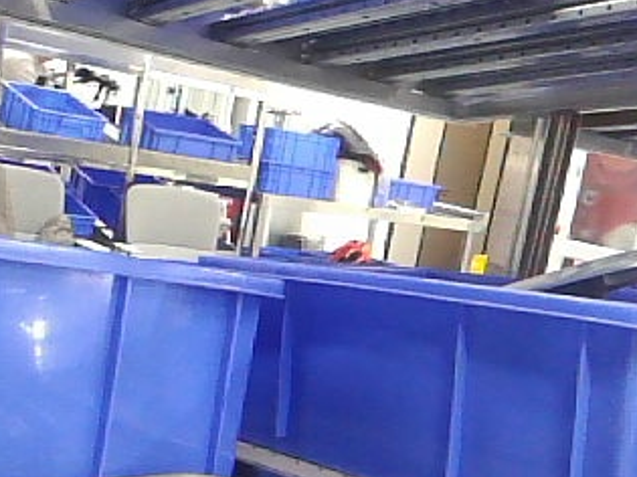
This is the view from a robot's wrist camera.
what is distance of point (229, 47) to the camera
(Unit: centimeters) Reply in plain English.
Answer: It's 109.5 cm away.
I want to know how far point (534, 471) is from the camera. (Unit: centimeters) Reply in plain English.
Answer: 71.8 cm, roughly.
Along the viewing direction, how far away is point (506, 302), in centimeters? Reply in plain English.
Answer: Maybe 73.8 cm.
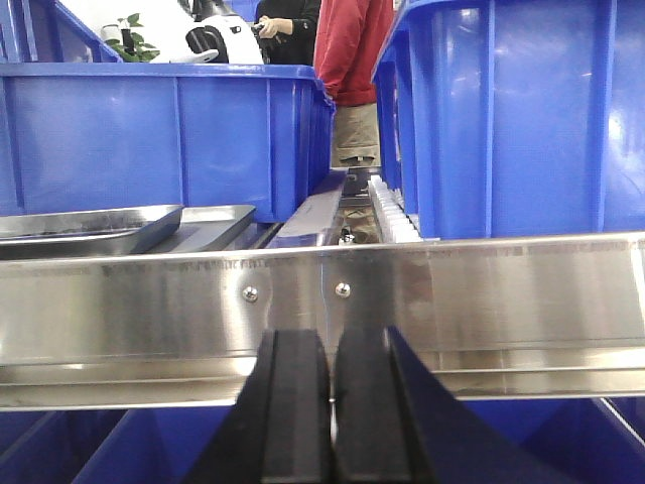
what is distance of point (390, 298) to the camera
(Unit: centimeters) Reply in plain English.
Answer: It's 28.3 cm away.
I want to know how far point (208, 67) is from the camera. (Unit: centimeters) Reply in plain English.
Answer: 53.5 cm, roughly.
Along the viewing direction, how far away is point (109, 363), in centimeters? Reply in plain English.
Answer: Maybe 30.2 cm.
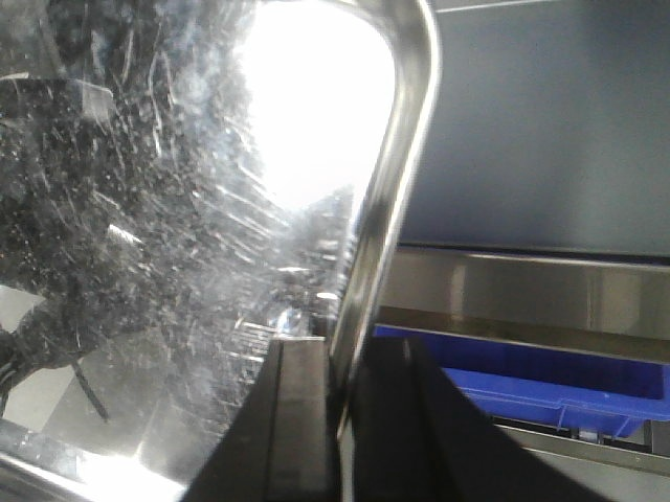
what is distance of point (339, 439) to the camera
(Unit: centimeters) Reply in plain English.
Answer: It's 9.7 cm away.
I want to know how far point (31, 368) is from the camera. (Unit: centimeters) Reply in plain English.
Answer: 19.0 cm, roughly.
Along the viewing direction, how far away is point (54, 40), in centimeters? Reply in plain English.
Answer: Maybe 16.5 cm.
